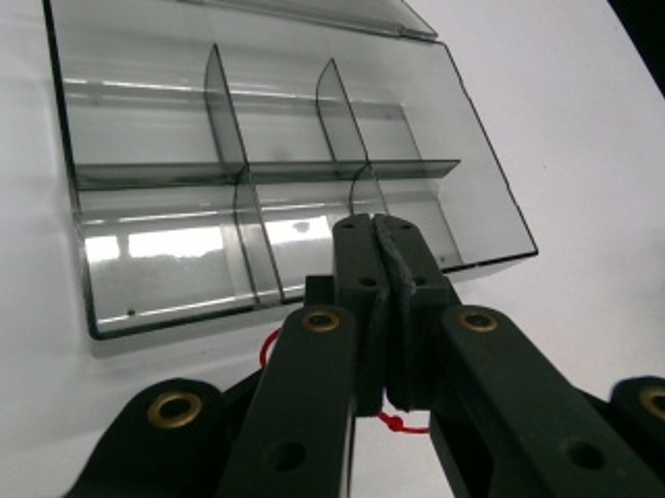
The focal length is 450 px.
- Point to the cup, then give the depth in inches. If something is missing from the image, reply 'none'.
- none
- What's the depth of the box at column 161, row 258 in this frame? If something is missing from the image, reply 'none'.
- 6.8 inches
